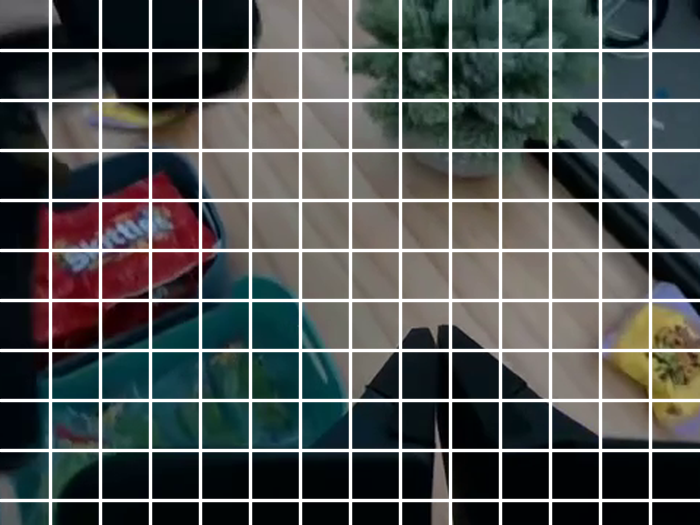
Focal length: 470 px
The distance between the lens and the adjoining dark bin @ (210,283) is twenty-six centimetres.
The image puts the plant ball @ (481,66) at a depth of twenty-five centimetres.
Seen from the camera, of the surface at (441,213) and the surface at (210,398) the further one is the surface at (441,213).
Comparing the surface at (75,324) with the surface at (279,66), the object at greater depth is the surface at (279,66).
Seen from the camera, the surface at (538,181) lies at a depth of thirty-six centimetres.
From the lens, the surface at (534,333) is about thirty centimetres away.
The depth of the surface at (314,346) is twenty-four centimetres.
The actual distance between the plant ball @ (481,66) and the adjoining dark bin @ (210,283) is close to nineteen centimetres.
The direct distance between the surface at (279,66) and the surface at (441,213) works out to twenty centimetres.
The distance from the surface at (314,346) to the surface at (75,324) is twelve centimetres.
